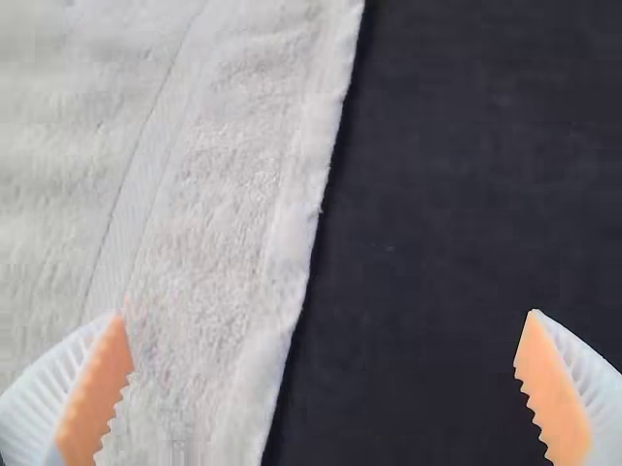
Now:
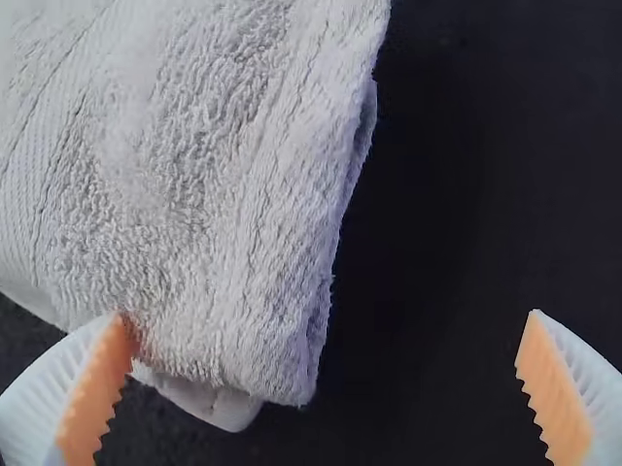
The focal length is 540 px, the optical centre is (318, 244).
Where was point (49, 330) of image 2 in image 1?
hidden
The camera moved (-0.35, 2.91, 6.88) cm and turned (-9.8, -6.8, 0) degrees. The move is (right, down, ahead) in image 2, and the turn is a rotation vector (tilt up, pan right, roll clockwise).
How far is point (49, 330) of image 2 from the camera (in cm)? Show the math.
Match in image 1: hidden, so can't triangulate
Depth ≈ 13.8 cm
